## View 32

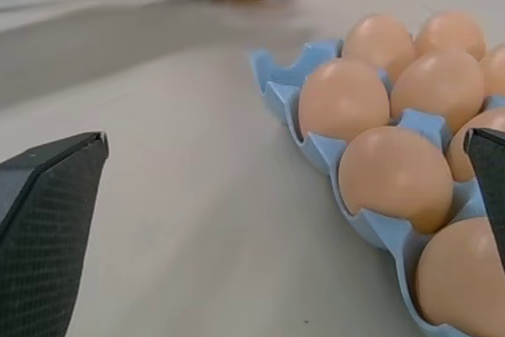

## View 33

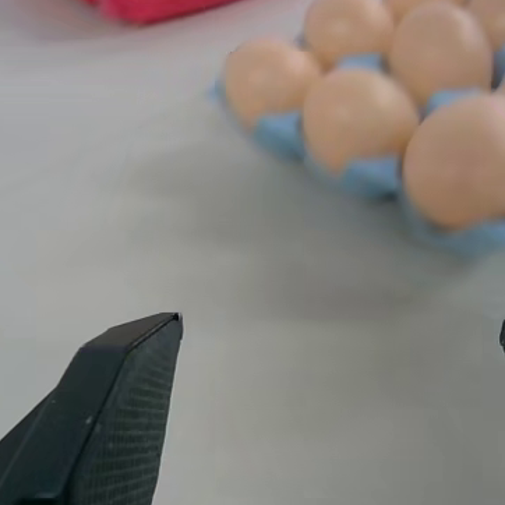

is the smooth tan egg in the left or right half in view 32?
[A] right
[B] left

A

